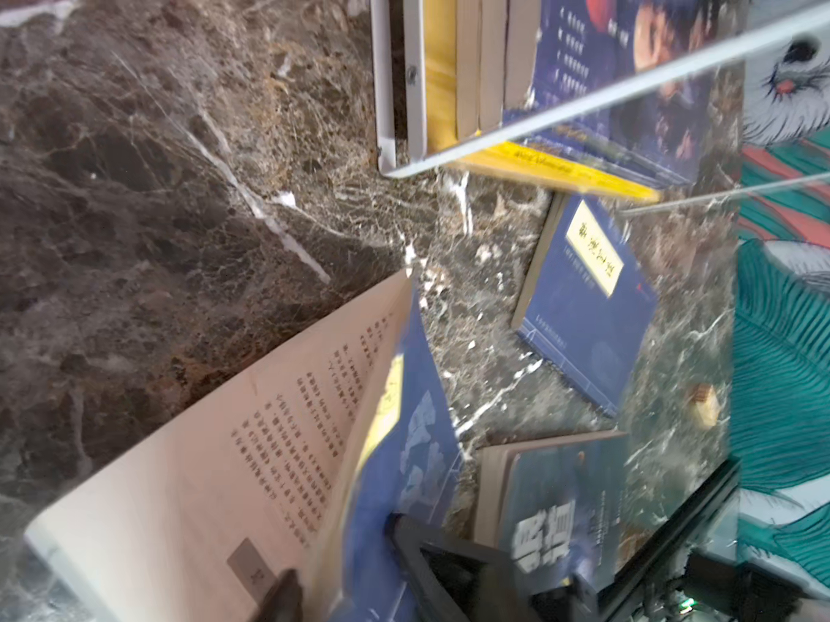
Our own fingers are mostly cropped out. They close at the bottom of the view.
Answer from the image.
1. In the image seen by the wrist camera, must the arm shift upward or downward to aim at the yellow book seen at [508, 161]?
Move up in the image.
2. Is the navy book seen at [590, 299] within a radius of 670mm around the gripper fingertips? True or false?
true
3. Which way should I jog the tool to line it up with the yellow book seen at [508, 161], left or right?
Right!
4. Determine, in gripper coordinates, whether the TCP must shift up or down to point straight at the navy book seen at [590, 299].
You'd move down.
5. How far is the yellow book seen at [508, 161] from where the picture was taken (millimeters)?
It's roughly 234mm from the lens.
